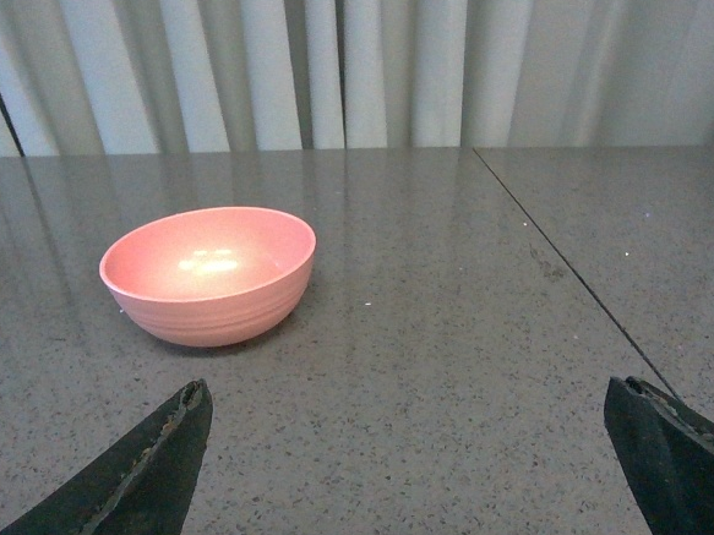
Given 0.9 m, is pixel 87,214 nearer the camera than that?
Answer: Yes
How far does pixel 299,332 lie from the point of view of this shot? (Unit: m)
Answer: It's roughly 0.325 m from the lens.
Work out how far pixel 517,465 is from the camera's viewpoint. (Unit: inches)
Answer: Depth: 9.0 in.
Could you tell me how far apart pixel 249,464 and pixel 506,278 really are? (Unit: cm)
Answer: Roughly 24.3 cm in a straight line.
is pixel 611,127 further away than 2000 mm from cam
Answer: No
